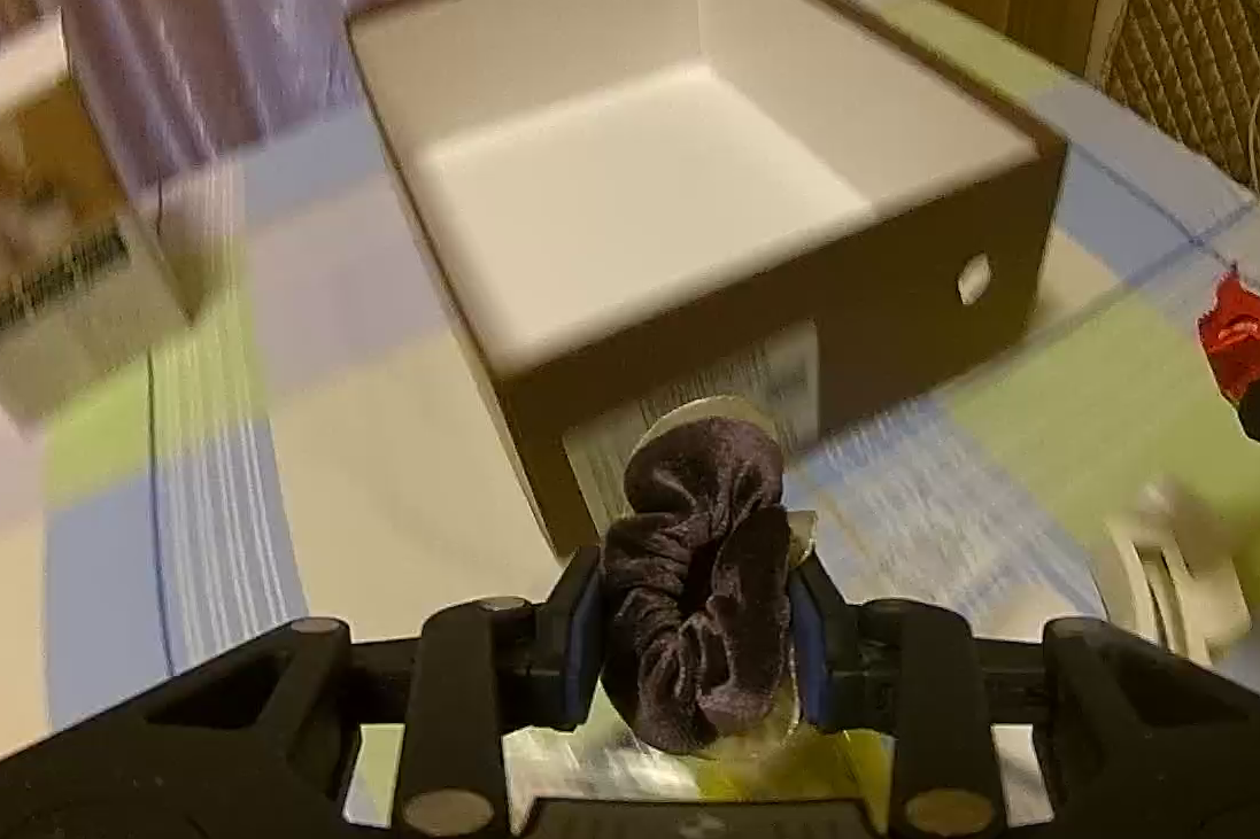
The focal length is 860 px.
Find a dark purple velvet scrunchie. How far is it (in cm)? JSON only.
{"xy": [693, 569], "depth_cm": 13.7}
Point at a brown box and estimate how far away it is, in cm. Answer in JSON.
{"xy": [680, 176], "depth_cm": 50.0}
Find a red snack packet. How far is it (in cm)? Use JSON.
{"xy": [1254, 336], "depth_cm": 18.8}
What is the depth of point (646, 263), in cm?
44.8
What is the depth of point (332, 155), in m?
0.549
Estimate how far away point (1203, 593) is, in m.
0.260
